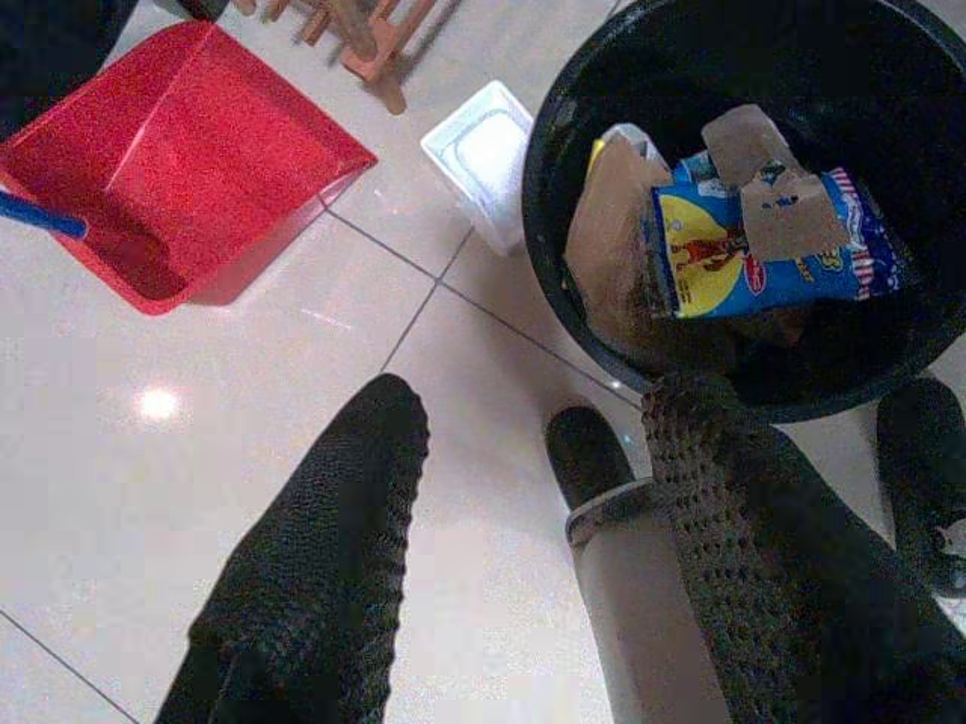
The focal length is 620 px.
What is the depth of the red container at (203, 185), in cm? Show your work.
Actual span ~ 24.9 cm
Edges: (98, 76), (272, 257)
Span in the image = sqrt((272 - 98)**2 + (257 - 76)**2) = 251 px
Distance = focal length * actual span / span in the image = 620 * 24.9 / 251 = 61.5 cm
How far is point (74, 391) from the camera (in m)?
0.669
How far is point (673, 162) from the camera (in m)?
0.520
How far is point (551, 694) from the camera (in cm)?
58.1
